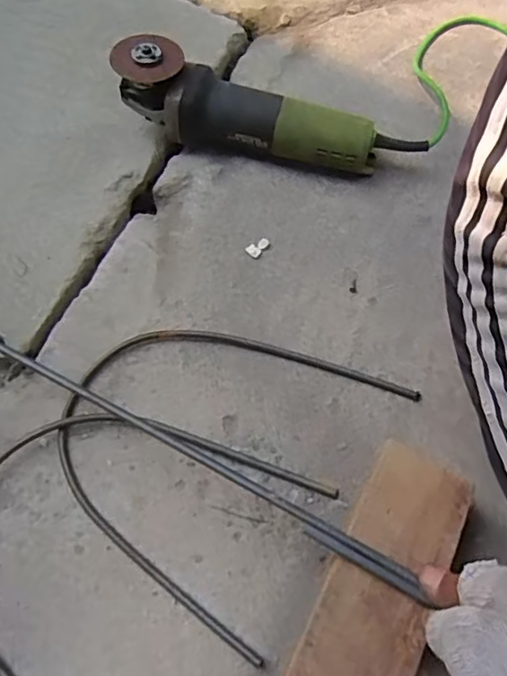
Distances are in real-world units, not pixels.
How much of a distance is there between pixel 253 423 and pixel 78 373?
0.521ft

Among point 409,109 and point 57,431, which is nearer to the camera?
point 57,431

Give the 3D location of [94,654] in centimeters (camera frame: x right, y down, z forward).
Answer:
(-10.8, 21.4, 46.3)

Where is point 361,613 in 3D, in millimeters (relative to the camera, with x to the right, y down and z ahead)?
(72, 175, 412)

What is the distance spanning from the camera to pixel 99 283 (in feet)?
1.87

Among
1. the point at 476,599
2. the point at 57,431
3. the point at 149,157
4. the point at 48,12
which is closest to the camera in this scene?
the point at 476,599

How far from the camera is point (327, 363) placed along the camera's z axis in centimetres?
53.3

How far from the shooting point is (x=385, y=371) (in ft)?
1.74

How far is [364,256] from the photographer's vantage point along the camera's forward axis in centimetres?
57.7

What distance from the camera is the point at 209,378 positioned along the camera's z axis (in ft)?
1.75

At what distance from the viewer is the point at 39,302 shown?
1.876ft

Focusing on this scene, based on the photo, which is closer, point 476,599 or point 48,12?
point 476,599

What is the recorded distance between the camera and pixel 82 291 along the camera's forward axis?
0.57 m

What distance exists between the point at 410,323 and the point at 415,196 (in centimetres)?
15.4

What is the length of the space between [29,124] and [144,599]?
505 millimetres

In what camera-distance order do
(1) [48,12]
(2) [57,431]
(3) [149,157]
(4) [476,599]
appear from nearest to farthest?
(4) [476,599], (2) [57,431], (3) [149,157], (1) [48,12]

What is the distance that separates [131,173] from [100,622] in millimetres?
413

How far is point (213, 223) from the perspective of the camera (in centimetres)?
59.7

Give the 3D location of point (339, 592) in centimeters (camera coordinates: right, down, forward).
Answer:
(5.9, 16.4, 41.7)

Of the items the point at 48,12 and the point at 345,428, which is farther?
the point at 48,12

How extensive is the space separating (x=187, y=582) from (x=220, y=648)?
4.9cm

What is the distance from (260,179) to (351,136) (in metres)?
0.11

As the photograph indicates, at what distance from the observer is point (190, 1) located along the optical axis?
75.8 centimetres
